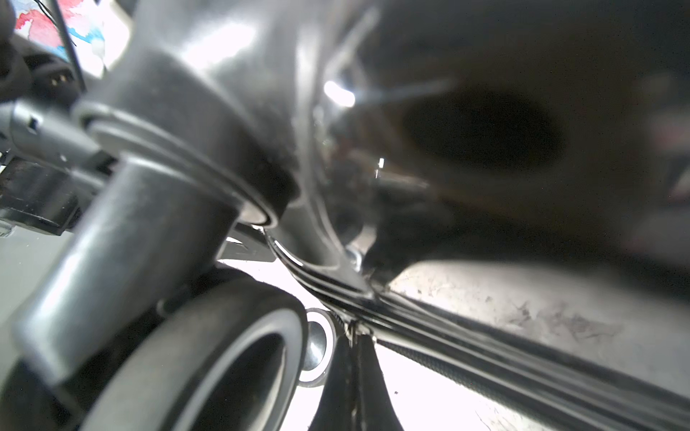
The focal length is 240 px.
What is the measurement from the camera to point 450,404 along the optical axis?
18.8 cm

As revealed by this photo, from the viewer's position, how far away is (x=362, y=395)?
0.067m

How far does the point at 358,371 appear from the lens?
7.7 cm

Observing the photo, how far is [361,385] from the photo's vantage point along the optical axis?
0.071 meters

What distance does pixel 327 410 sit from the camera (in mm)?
62

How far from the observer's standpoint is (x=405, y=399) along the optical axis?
19.7cm

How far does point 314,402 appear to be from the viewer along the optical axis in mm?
214
